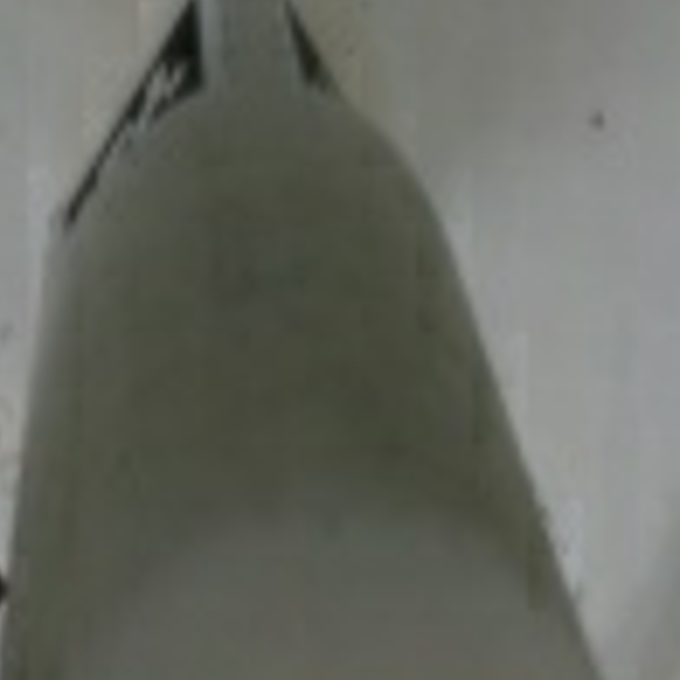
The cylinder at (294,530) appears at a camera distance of 6.0 cm.
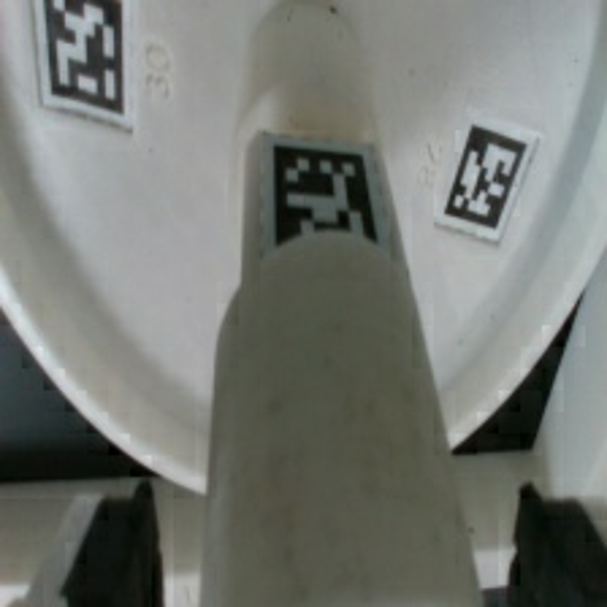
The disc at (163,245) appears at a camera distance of 14.9 cm.
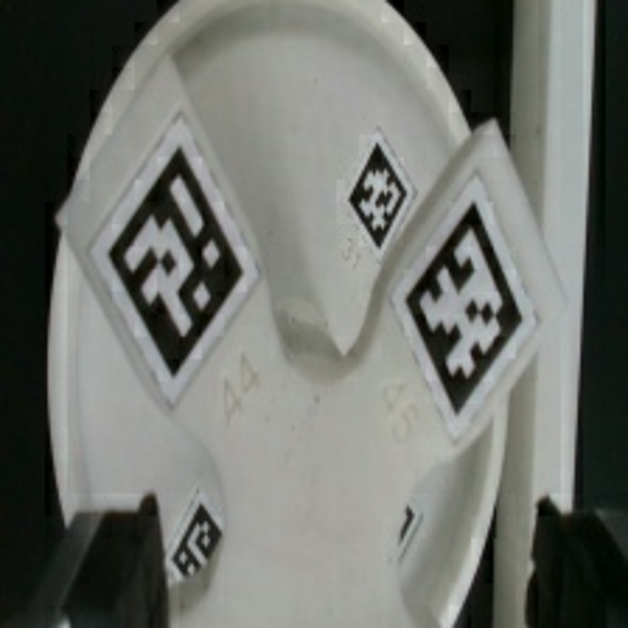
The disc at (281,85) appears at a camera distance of 19.9 cm.
